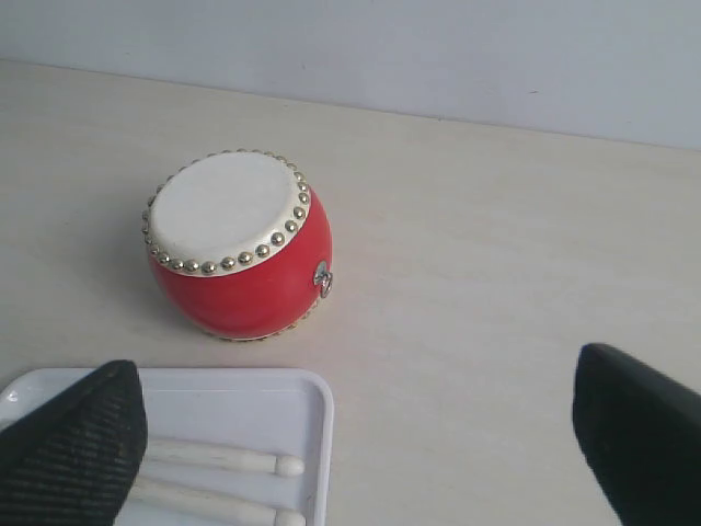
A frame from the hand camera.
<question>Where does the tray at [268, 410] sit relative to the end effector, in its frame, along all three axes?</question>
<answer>left by 0.057 m, down by 0.180 m, forward by 0.227 m</answer>
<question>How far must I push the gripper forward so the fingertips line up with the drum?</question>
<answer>0.245 m</answer>
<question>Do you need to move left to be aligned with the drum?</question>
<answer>yes</answer>
